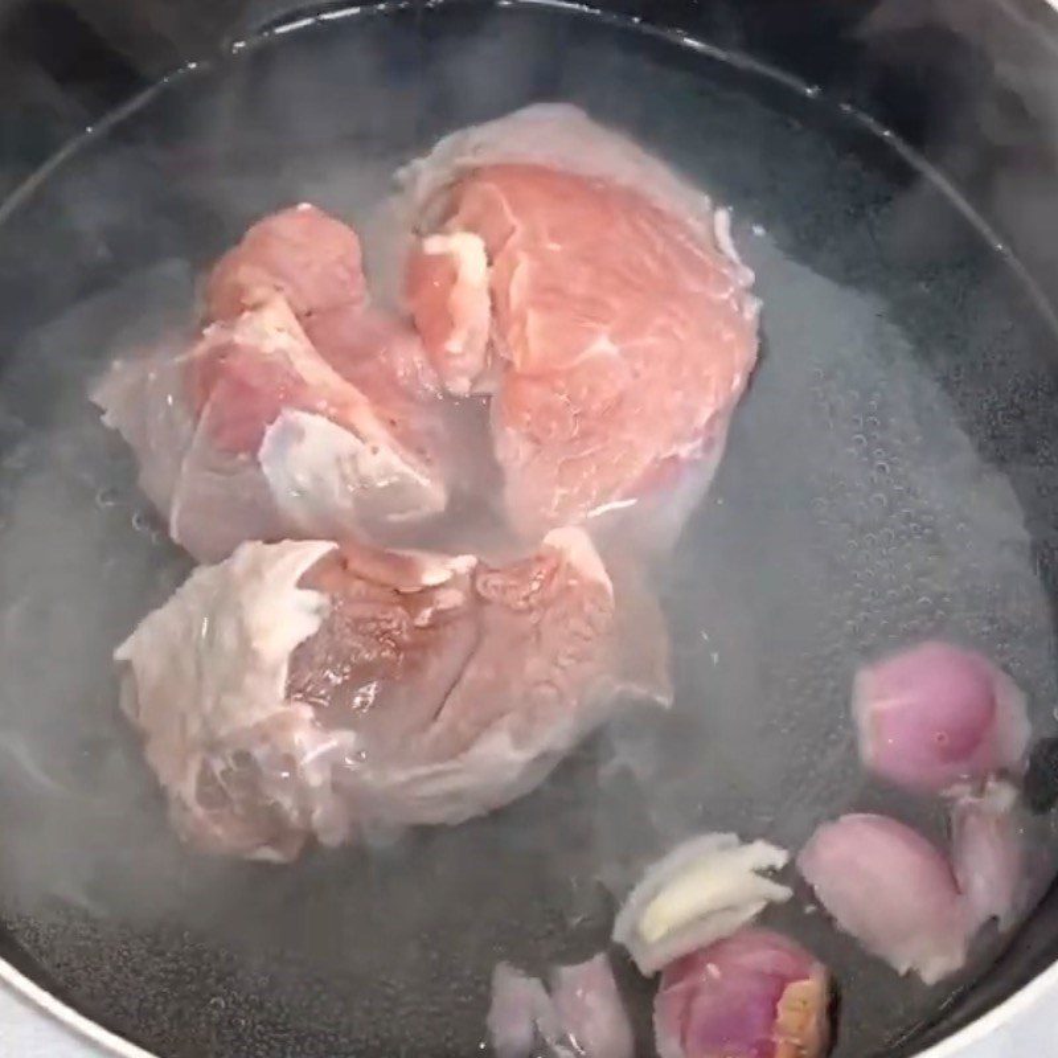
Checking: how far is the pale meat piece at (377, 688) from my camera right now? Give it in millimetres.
466 mm
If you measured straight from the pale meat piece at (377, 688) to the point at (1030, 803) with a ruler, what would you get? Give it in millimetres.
140 mm
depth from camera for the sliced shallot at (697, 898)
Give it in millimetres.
464 mm
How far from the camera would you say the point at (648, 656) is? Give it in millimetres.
487 mm
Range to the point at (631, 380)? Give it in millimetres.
500 mm
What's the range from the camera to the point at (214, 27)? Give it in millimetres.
580 mm
